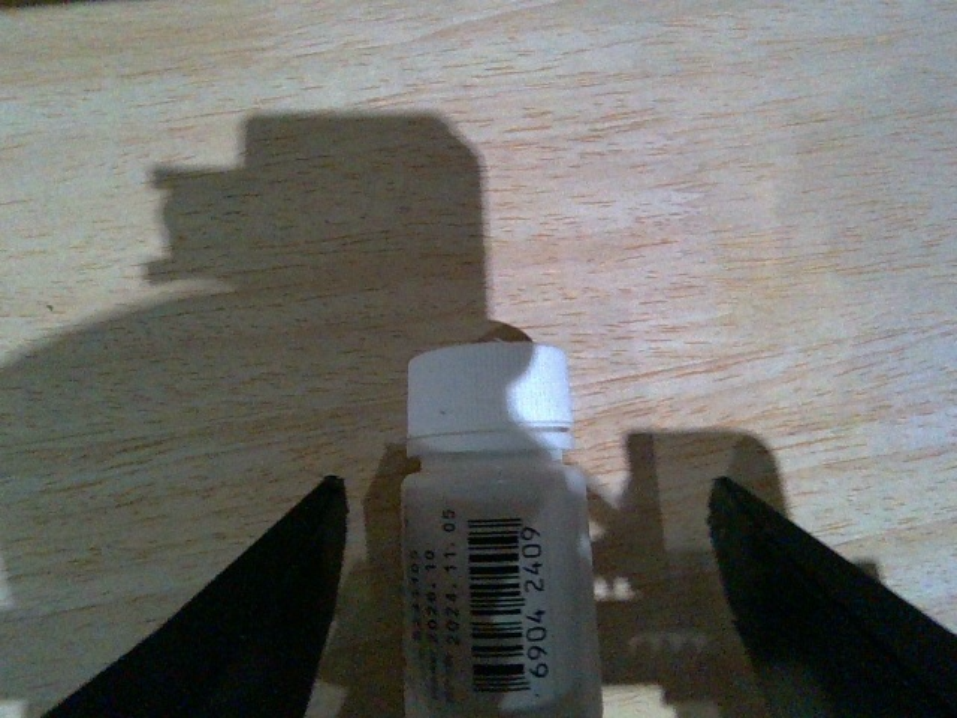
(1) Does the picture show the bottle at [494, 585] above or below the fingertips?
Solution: below
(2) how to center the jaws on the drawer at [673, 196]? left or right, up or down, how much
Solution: 3.3 cm right, 3.8 cm up
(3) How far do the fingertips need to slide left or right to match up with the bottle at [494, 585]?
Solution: 0.6 cm left
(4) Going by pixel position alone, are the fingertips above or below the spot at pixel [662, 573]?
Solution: above
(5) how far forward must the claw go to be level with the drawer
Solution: 5.1 cm
